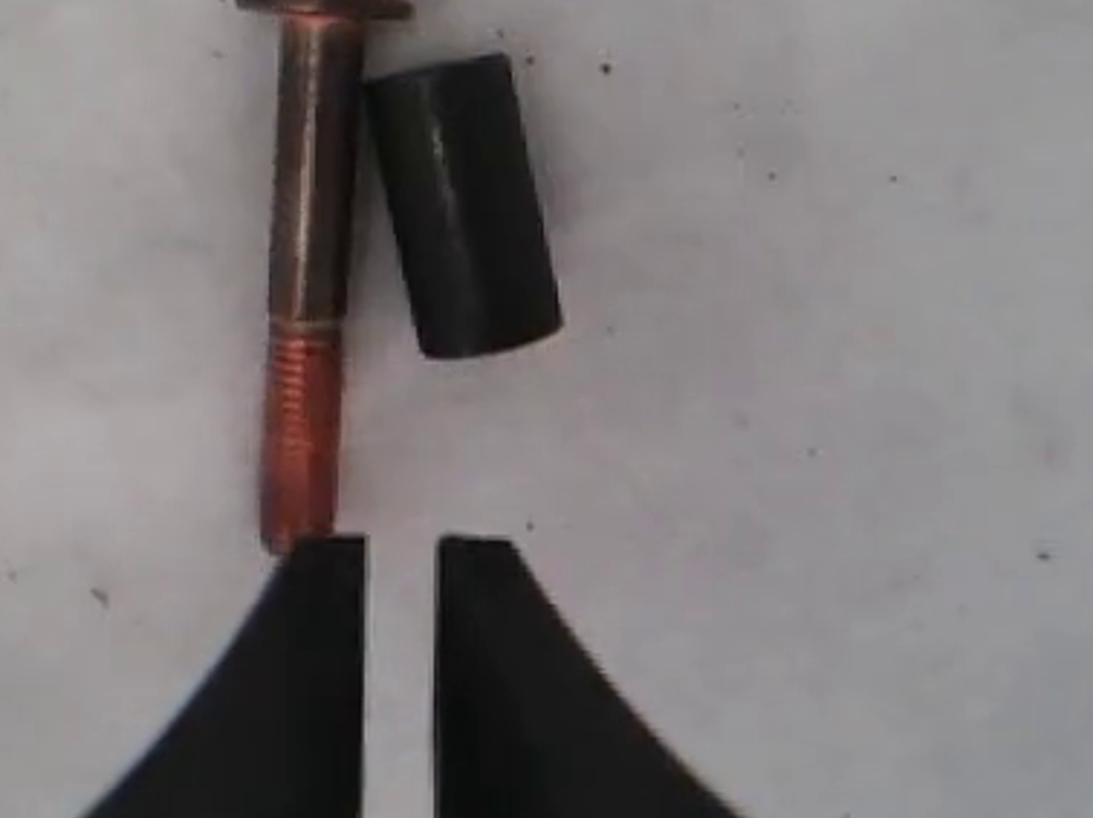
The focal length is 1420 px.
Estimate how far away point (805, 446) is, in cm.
18.3
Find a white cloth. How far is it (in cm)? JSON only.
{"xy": [967, 504], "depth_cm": 18.7}
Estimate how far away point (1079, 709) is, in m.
0.190
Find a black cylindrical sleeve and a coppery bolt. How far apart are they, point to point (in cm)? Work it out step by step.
Black cylindrical sleeve: at (466, 206), depth ~ 15.9 cm
Coppery bolt: at (307, 284), depth ~ 16.4 cm
Gap across the image ~ 2.0 cm
Depth gap = 16.4 - 15.9 = 0.5 cm
Straight-line distance = sqrt(gap across the image**2 + depth gap**2) = sqrt(2.0**2 + 0.5**2) = 2.1 cm
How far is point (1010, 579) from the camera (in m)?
0.188
